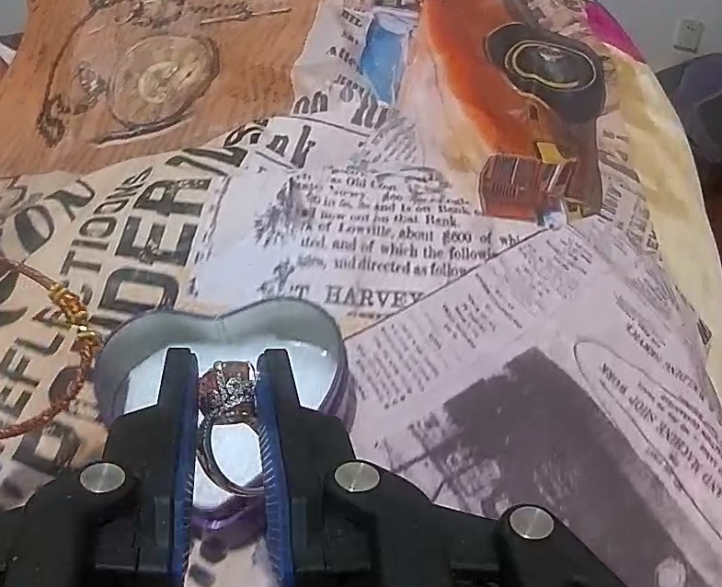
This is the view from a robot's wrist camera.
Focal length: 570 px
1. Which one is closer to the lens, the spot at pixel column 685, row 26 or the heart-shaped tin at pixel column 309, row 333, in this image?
Closer: the heart-shaped tin at pixel column 309, row 333
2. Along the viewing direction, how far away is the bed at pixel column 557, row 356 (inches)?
It's roughly 9.6in from the lens.
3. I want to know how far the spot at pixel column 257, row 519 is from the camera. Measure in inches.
The camera is 7.5in from the spot at pixel column 257, row 519.
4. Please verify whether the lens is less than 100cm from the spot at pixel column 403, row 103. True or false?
true
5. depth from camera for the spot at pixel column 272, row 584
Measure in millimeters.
It's 179mm away.
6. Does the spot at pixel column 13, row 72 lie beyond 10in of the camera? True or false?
true
